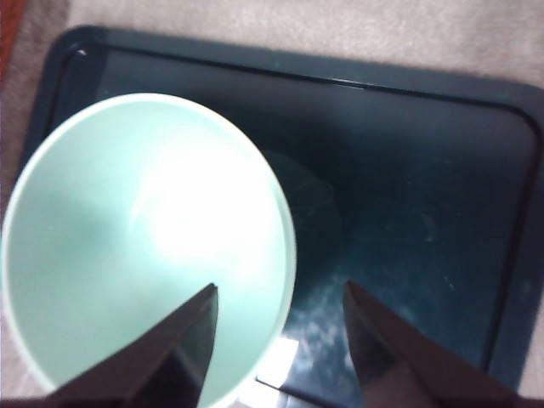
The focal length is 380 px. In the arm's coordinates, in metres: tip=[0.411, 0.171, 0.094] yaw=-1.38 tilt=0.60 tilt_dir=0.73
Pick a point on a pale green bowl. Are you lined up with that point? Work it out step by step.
Pale green bowl: at (146, 201)
Where the gripper would land, going straight down: (284, 294)
Gap right in the image ≈ -0.083 m
Gap up in the image ≈ 0.037 m
Image right, in the arm's axes = (cos(yaw), sin(yaw)) = (cos(-1.38), sin(-1.38)) = (0.190, -0.982)
Image up, in the arm's axes = (-sin(yaw), cos(yaw)) = (0.982, 0.190)
Move = gap right * image right + gap up * image up = -0.083 * (0.190, -0.982) + 0.037 * (0.982, 0.190) = (0.021, 0.089) m
New position = tip + move = (0.411, 0.171) + (0.021, 0.089) = (0.432, 0.260) m
Length of the move = sqrt(0.021^2 + 0.089^2) = 0.091 m
Lined up (within 0.02 m)? 0.091 >= 0.02, so no
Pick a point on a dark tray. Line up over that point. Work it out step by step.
Dark tray: at (409, 169)
Where the gripper would land, going straight down: (284, 294)
Gap right in the image ≈ 0.039 m
Gap up in the image ≈ 0.050 m
Image right, in the arm's axes = (cos(yaw), sin(yaw)) = (cos(-1.38), sin(-1.38)) = (0.190, -0.982)
Image up, in the arm's axes = (-sin(yaw), cos(yaw)) = (0.982, 0.190)
Move = gap right * image right + gap up * image up = 0.039 * (0.190, -0.982) + 0.050 * (0.982, 0.190) = (0.057, -0.029) m
New position = tip + move = (0.411, 0.171) + (0.057, -0.029) = (0.468, 0.142) m
Length of the move = sqrt(0.057^2 + (-0.029)^2) = 0.064 m
Lined up already (within 0.02 m)? 0.064 >= 0.02, so no
